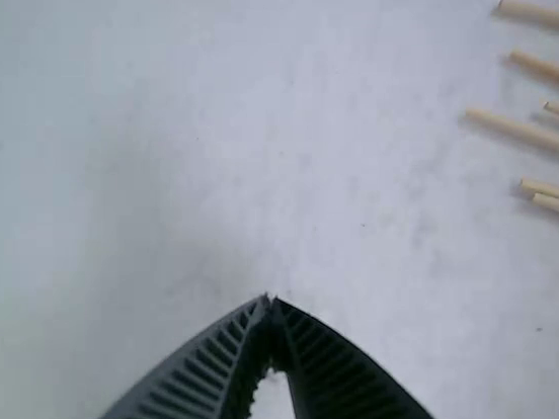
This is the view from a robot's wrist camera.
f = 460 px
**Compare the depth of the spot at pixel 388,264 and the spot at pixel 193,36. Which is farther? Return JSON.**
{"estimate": "spot at pixel 193,36"}

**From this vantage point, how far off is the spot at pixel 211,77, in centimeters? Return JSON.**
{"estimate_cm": 20}

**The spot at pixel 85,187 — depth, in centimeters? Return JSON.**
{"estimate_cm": 19}

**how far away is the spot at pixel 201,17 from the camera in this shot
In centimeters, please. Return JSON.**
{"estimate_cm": 20}

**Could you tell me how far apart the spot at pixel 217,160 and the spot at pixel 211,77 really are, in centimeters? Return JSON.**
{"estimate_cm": 4}

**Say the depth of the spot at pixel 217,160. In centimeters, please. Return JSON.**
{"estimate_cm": 19}

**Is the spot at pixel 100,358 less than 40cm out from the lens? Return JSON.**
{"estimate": true}

